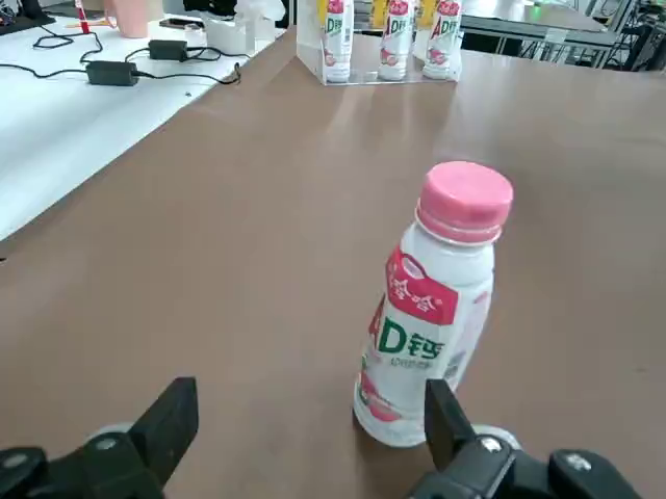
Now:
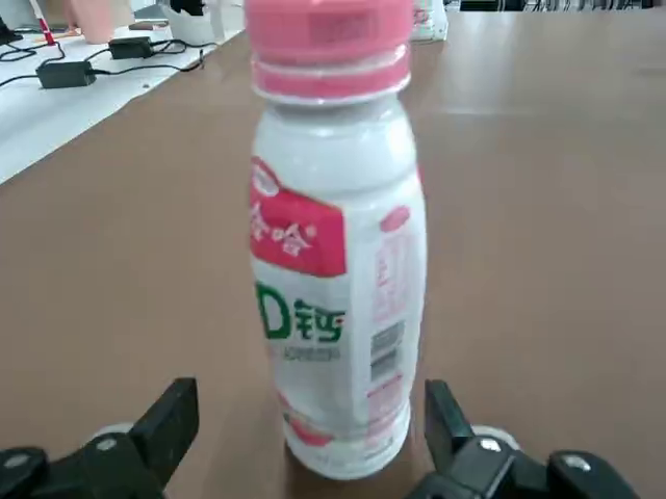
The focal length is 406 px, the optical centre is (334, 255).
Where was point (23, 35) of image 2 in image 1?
[56, 18]
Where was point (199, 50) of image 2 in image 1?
[234, 61]
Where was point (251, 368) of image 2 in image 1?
[322, 364]
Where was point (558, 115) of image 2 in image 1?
[550, 172]
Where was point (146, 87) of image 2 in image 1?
[188, 96]
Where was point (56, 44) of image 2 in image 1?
[92, 34]
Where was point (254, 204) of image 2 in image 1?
[403, 280]
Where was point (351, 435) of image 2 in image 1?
[416, 416]
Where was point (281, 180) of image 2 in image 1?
[427, 272]
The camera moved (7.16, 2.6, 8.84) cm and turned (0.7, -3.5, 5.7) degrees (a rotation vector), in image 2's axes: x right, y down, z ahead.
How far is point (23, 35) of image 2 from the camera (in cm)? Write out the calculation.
Same point in image 1: (56, 18)
Lens distortion: small
With the camera's turn undone = (56, 18) rotated by (-0.7, 3.5, -5.7) degrees = (72, 60)
Disparity in x = 72 - 23 = 49 px
Pixels from centre = 72 - 334 = -262 px
Depth = (focal length · move right - pixels from centre · move ahead) / disparity = (406 · 7.16 - (-262) · 8.84) / 49 = (2906.96 - (-2316.08)) / 49 = 5223.04 / 49 = 106.6 cm
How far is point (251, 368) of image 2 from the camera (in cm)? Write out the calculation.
Same point in image 1: (322, 364)
Lens distortion: small
With the camera's turn undone = (322, 364) rotated by (-0.7, 3.5, -5.7) degrees = (358, 369)
Disparity in x = 358 - 251 = 107 px
Pixels from centre = 358 - 334 = 24 px
Depth = (focal length · move right - pixels from centre · move ahead) / disparity = (406 · 7.16 - 24 · 8.84) / 107 = (2906.96 - 212.16) / 107 = 2694.8 / 107 = 25.2 cm
